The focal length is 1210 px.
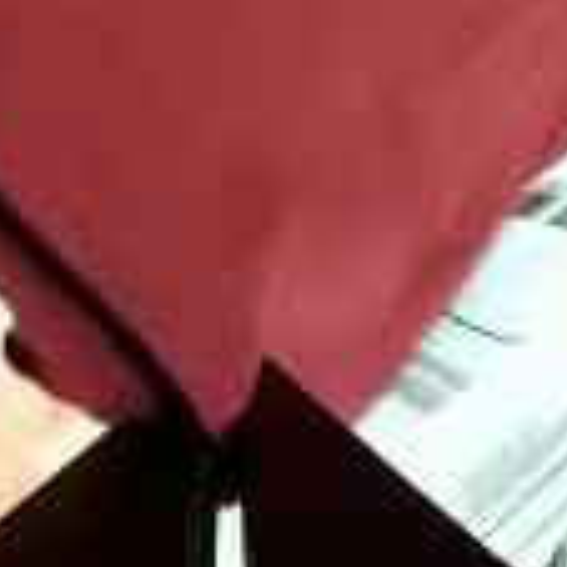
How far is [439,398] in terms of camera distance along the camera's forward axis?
36.1 cm

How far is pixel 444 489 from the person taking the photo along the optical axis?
391 millimetres

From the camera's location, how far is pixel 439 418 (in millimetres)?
366

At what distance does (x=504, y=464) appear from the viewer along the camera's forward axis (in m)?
0.41

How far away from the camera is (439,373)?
356 mm

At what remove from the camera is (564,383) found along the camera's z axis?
1.376 feet

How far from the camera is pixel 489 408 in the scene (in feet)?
1.27

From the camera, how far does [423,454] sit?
370 millimetres
